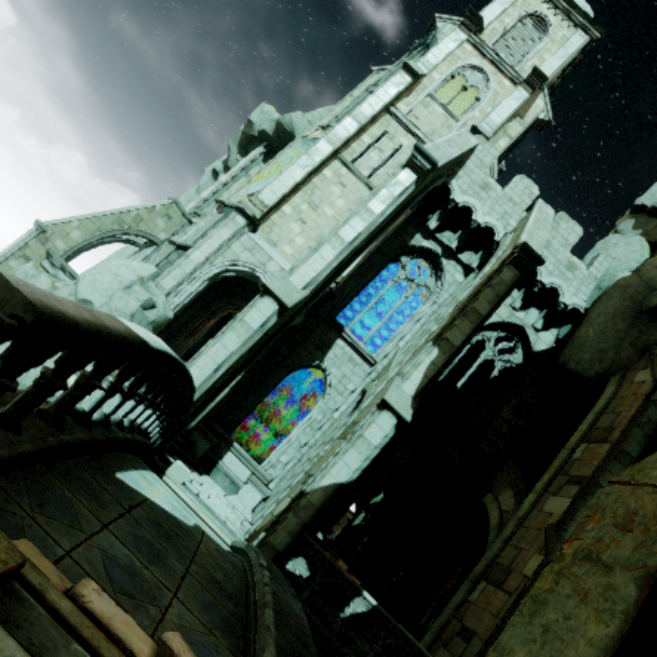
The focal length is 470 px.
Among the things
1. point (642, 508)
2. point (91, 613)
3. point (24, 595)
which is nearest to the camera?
point (24, 595)

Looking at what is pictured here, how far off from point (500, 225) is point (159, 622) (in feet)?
64.0

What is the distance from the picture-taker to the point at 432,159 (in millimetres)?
14246

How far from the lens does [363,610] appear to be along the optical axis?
36.0 feet

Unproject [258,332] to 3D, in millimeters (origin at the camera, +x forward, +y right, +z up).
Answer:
(12139, -1843, -103)

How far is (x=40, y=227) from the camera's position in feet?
69.8

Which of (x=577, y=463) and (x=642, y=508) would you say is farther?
(x=577, y=463)

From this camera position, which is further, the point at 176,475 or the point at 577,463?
the point at 577,463

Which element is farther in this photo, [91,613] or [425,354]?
[425,354]

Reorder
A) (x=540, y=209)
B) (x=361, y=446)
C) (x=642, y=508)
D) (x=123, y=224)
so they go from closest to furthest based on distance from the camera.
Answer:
(x=642, y=508) → (x=361, y=446) → (x=540, y=209) → (x=123, y=224)

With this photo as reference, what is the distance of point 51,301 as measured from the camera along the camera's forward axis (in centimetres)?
296

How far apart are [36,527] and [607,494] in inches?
165

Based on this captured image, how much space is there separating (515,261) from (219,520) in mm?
10946

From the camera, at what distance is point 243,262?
18410mm

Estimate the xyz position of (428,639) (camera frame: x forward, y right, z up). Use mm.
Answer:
(13066, 2801, -8819)

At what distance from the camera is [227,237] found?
60.2 ft

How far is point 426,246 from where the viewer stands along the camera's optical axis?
67.2 ft

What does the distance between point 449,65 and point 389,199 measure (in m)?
13.0

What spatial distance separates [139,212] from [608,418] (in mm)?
22242

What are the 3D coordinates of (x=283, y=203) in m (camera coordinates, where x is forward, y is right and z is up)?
(19.87, -1.93, 5.15)

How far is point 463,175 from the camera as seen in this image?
20.3 m

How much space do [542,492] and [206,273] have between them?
45.1 feet

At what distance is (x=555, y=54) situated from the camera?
84.4ft
